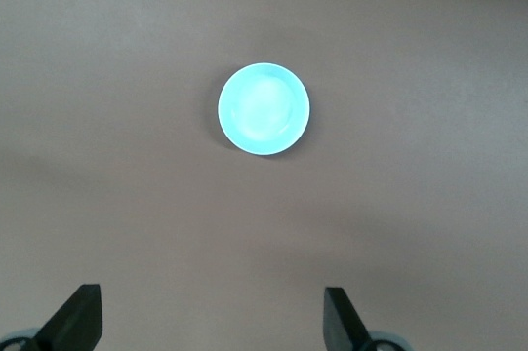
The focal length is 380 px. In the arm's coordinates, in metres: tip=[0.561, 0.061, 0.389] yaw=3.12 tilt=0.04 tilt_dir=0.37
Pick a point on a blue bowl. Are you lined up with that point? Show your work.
Blue bowl: pixel (264, 109)
Going straight down, the gripper lands at: (241, 163)
Offset right in the picture ≈ 0.033 m
Offset up in the picture ≈ 0.077 m
Picture right, in the arm's axes = (cos(yaw), sin(yaw)) = (cos(3.12), sin(3.12)) = (-1.000, 0.022)
Picture up, in the arm's axes = (-sin(yaw), cos(yaw)) = (-0.022, -1.000)
Move = offset right × picture right + offset up × picture up = 0.033 × (-1.000, 0.022) + 0.077 × (-0.022, -1.000) = (-0.035, -0.076) m
Target = tip + move = (0.561, 0.061) + (-0.035, -0.076) = (0.526, -0.015) m
Length of the move = √((-0.035)² + (-0.076)²) = 0.084 m
Lined up (within 0.02 m)? 0.084 ≥ 0.02, so no
